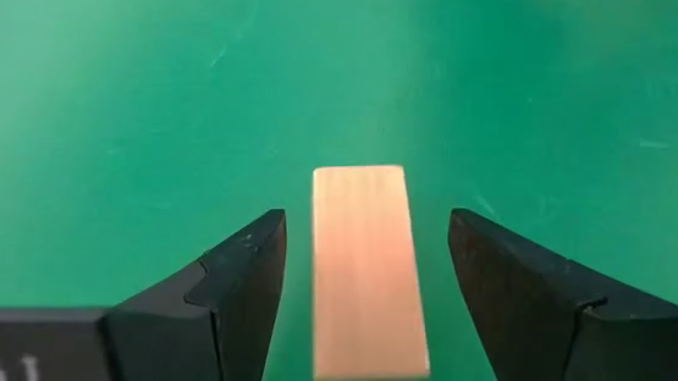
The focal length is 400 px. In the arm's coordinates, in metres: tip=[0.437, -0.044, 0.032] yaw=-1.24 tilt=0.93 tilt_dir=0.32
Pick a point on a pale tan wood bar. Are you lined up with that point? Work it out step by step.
Pale tan wood bar: at (362, 270)
Where the gripper would land if lowered straight down: (367, 234)
Error right in the image ≈ -0.002 m
Error up in the image ≈ -0.012 m
Image right, in the arm's axes = (cos(yaw), sin(yaw)) = (cos(-1.24), sin(-1.24)) = (0.325, -0.946)
Image up, in the arm's axes = (-sin(yaw), cos(yaw)) = (0.946, 0.325)
Move = error right × image right + error up × image up = -0.002 × (0.325, -0.946) + (-0.012) × (0.946, 0.325) = (-0.012, -0.002) m
Target = tip + move = (0.437, -0.044) + (-0.012, -0.002) = (0.425, -0.046) m
Length of the move = √((-0.012)² + (-0.002)²) = 0.012 m
Lined up (within 0.02 m)? 0.012 < 0.02, so yes
